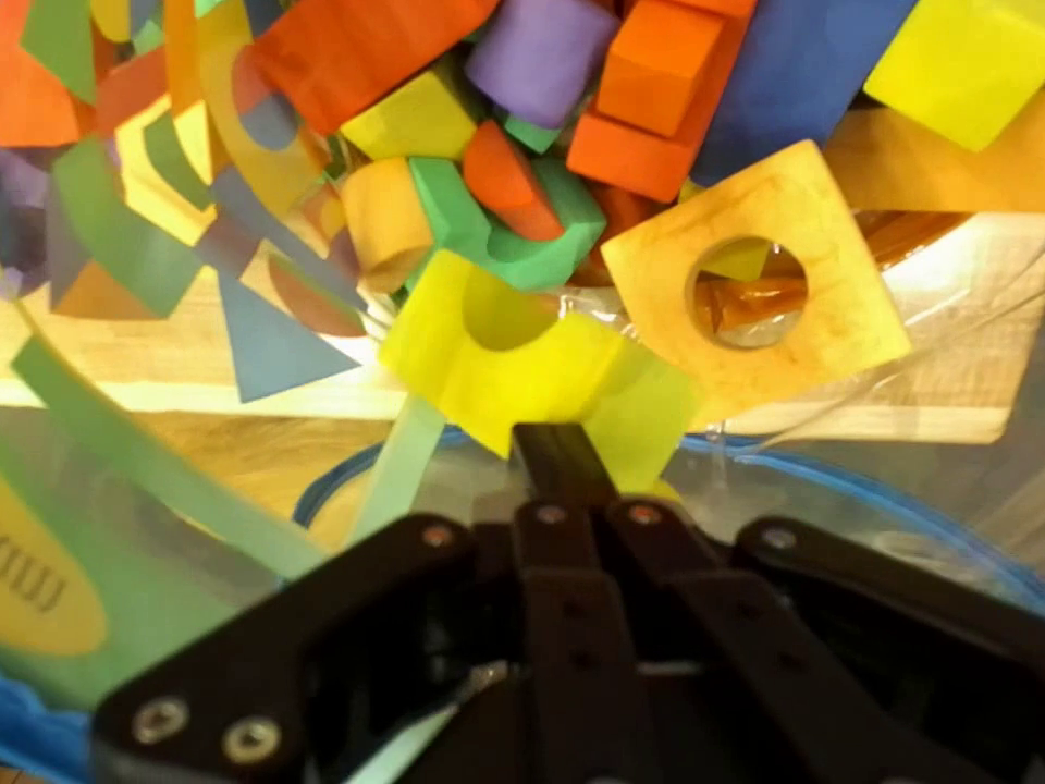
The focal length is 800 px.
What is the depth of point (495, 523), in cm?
13.3
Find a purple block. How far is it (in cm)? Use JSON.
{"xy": [542, 47], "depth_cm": 24.4}
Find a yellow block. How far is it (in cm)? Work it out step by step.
Location: (421, 121)
Edge pixels: (376, 158), (467, 98)
Span in the image = √((467 − 376)² + (158 − 98)²) = 109 px
Physical span ≈ 3.8 cm
Distance = focal length × physical span ÷ span in the image = 800 × 3.8 ÷ 109 = 27.9 cm
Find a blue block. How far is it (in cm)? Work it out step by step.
Location: (818, 41)
Edge pixels: (741, 51), (843, 115)
Span in the image = √((843 − 741)² + (115 − 51)²) = 120 px
Physical span ≈ 3.7 cm
Distance = focal length × physical span ÷ span in the image = 800 × 3.7 ÷ 120 = 24.7 cm
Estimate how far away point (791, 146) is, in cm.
24.9
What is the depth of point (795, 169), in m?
0.250
